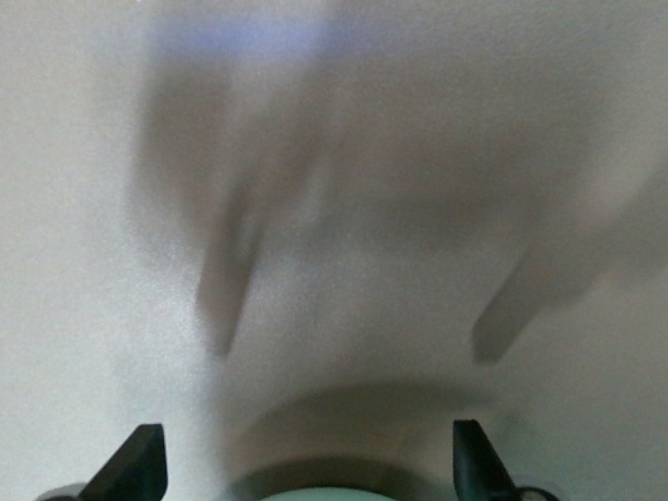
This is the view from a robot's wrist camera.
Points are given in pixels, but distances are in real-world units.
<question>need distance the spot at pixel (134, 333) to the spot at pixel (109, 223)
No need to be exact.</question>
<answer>Roughly 4 centimetres in a straight line.</answer>
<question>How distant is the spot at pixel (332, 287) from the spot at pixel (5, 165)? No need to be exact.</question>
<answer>Best guess: 10 centimetres.</answer>
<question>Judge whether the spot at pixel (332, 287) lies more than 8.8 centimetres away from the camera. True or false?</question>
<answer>true</answer>
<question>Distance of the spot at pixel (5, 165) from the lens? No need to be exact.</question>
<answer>The depth is 13 centimetres.</answer>
